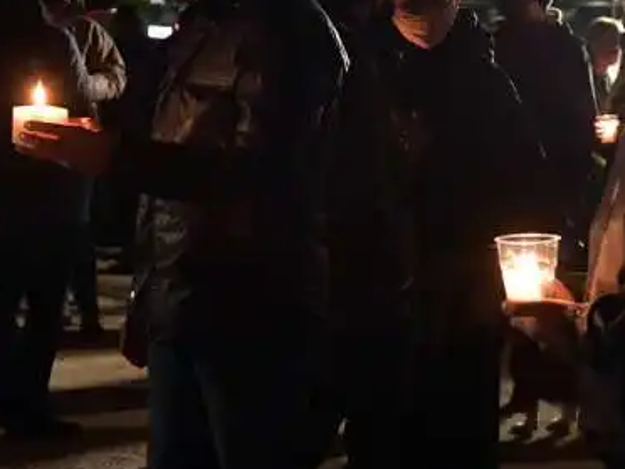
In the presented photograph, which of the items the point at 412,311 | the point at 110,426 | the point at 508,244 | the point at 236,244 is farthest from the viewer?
the point at 110,426

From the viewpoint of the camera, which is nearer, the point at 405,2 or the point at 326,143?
the point at 326,143

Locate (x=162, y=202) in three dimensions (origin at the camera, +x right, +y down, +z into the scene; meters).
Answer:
(-0.33, -0.07, 4.03)

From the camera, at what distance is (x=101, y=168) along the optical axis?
3794mm

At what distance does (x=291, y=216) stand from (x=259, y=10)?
45cm

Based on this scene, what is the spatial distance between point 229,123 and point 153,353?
57cm

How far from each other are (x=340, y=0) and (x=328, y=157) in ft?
3.53

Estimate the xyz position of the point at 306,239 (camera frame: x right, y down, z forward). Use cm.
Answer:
(-1, 1, 404)

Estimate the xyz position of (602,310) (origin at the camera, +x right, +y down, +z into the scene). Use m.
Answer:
(0.45, 0.12, 2.85)

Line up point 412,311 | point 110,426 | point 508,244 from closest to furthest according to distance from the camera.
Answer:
1. point 508,244
2. point 412,311
3. point 110,426

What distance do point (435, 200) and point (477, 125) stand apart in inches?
9.9

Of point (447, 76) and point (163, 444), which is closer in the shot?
point (163, 444)

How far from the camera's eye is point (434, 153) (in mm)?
5269

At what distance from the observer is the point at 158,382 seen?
161 inches

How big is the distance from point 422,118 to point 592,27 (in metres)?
6.60

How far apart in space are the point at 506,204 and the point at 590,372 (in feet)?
8.12

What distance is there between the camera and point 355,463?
508cm

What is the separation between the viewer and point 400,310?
498 centimetres

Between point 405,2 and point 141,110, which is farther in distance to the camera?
point 405,2

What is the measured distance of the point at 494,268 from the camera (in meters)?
5.44

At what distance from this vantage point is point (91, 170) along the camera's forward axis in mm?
3811

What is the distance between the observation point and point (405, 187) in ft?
16.8

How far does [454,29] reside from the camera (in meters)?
5.36
